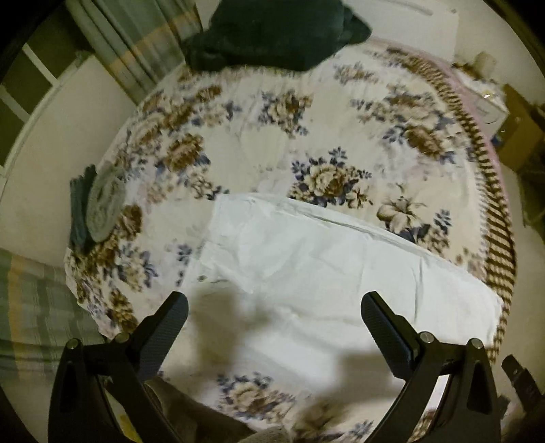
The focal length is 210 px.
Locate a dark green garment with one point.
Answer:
(272, 30)

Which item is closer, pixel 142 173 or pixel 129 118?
pixel 142 173

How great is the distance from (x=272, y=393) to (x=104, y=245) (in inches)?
28.08

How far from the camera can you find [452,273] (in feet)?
1.14

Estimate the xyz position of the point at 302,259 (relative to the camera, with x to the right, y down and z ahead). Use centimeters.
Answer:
(6.0, 6.2, 44.6)

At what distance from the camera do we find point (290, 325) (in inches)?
15.98

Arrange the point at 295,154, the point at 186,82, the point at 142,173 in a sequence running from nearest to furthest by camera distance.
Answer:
the point at 295,154 < the point at 142,173 < the point at 186,82

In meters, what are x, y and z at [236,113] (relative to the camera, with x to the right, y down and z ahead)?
(-0.128, -0.399, 0.623)

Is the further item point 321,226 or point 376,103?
point 376,103

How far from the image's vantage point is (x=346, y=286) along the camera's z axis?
0.41 meters

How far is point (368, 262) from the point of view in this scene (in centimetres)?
41.2

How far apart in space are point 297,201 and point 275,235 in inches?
3.80

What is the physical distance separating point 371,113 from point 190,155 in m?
0.59

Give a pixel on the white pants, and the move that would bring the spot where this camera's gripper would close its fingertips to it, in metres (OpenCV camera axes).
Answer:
(306, 272), offset (0.069, 0.053, 0.303)

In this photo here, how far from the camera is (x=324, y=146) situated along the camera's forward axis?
527 millimetres

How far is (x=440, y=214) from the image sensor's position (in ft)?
1.31

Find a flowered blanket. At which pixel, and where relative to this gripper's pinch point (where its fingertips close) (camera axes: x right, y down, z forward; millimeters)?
[238,136], offset (-110, -326, 458)

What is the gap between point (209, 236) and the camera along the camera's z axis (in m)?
0.50

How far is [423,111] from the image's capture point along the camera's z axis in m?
0.51

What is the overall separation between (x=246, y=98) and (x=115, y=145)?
2.234ft
